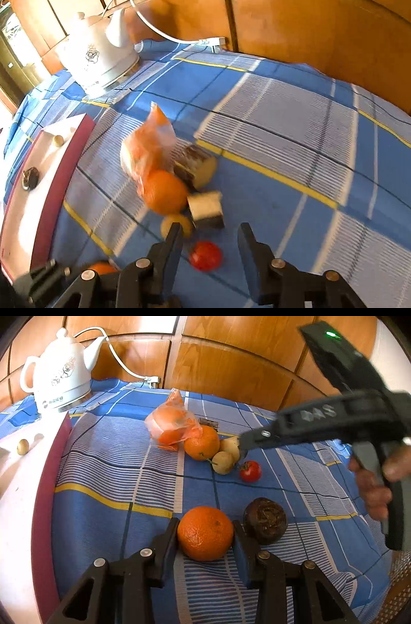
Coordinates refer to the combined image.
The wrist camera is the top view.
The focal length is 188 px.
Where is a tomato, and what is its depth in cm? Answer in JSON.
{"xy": [207, 255], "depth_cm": 13.6}
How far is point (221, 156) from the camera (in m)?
0.20
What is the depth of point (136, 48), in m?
0.40
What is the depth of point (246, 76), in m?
0.26
